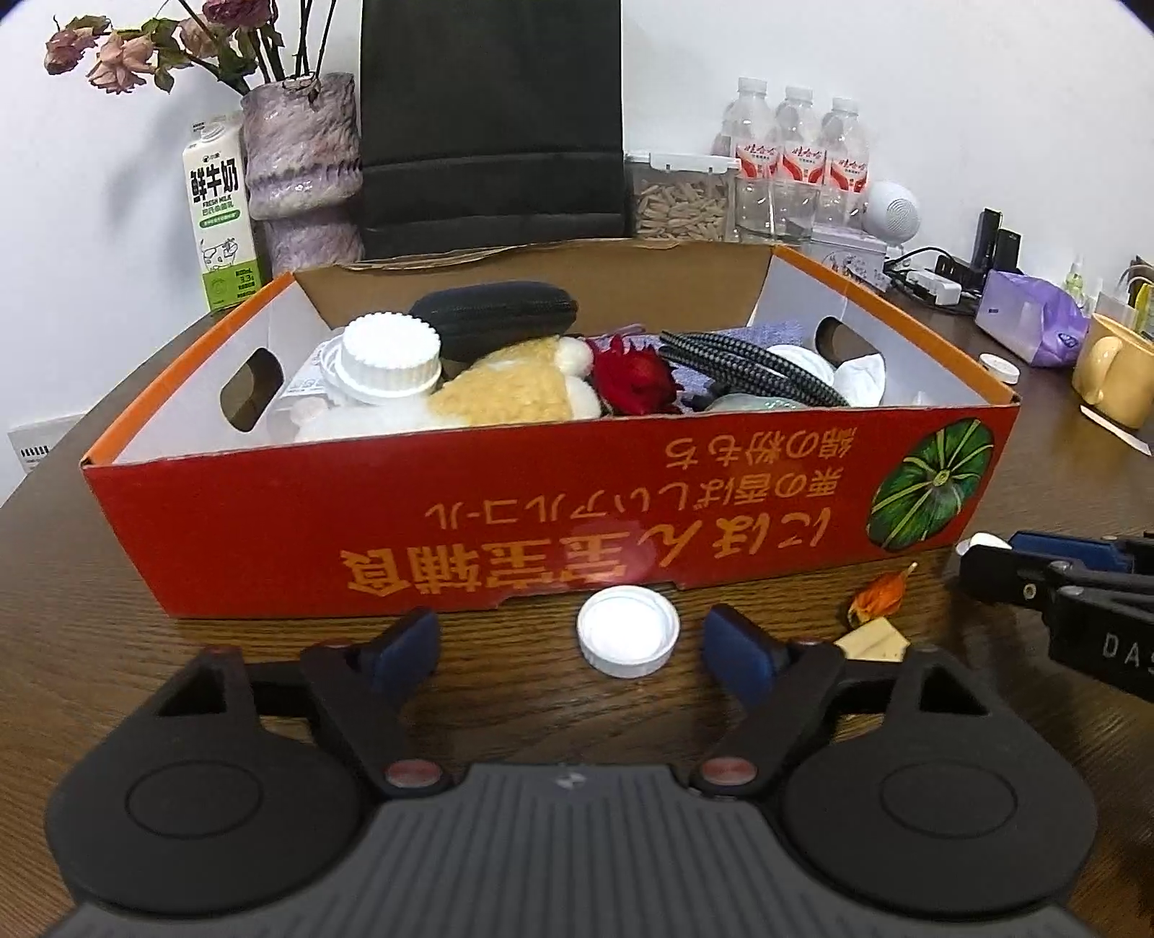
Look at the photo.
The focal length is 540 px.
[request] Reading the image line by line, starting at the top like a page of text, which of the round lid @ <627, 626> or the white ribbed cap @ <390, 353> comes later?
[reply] the round lid
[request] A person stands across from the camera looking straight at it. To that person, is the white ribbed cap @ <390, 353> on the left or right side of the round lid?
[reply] right
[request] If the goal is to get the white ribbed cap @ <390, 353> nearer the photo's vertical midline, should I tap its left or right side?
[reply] left
